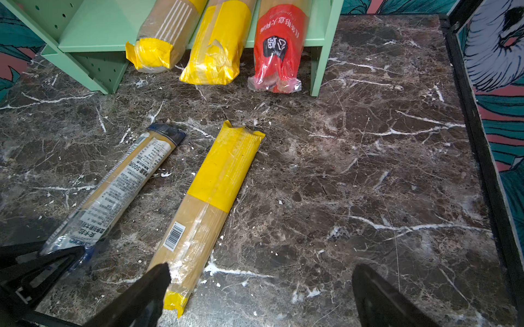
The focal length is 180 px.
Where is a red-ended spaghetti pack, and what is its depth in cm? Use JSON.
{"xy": [284, 15], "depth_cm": 23.5}
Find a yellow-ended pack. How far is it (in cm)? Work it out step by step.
Position in the image: (213, 65)
Edges: (196, 35), (243, 46)
Apparent size = √((243 − 196)² + (46 − 35)²) = 48 px
True size ≈ 6.8 cm
Depth = focal length × true size / apparent size = 180 × 6.8 / 48 = 25.5 cm
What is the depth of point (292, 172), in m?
0.341
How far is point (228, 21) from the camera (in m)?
0.263
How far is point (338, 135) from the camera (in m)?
0.357
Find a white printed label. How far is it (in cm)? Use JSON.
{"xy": [177, 230], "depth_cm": 29.8}
